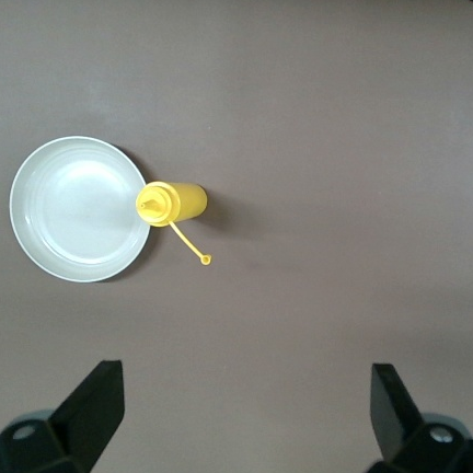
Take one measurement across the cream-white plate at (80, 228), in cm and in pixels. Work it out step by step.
True size ~ 19.6 cm
Edges: (69, 137), (87, 281)
Apparent size = sqrt((87 - 69)**2 + (281 - 137)**2) = 145 px
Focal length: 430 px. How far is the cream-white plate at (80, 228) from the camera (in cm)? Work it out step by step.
Distance = focal length * true size / apparent size = 430 * 19.6 / 145 = 58.1 cm
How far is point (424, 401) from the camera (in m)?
0.591
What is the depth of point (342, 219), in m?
0.574
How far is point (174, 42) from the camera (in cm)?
56.6
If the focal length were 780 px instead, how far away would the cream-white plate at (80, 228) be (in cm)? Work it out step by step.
Distance = focal length * true size / apparent size = 780 * 19.6 / 145 = 105.4 cm
